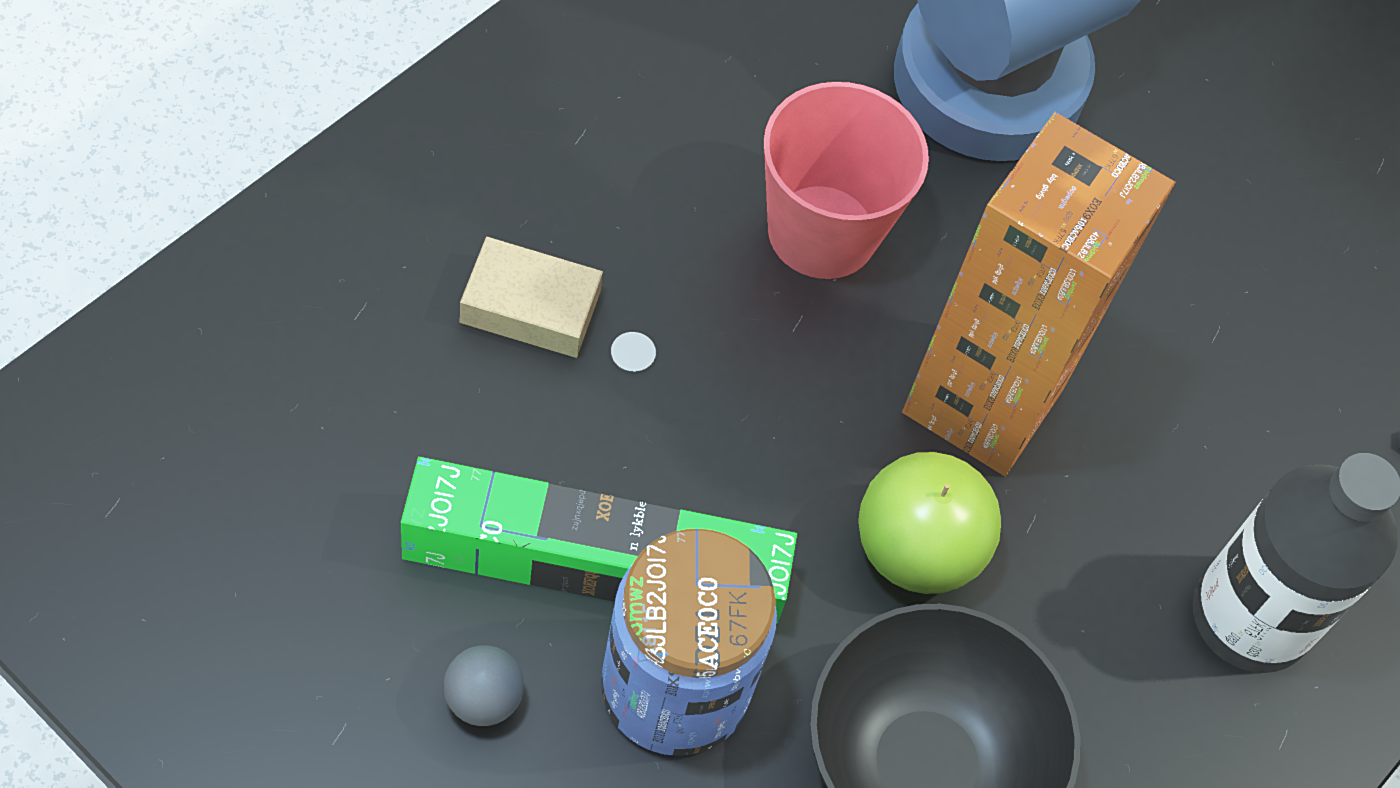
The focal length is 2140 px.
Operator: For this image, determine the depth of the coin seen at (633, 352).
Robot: around 118.7 cm
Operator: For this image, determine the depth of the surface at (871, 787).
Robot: around 107.9 cm
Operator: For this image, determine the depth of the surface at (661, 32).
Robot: around 129.6 cm
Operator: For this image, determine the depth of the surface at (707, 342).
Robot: around 119.7 cm
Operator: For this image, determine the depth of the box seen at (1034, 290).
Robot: around 103.3 cm
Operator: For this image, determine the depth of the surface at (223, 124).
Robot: around 214.9 cm
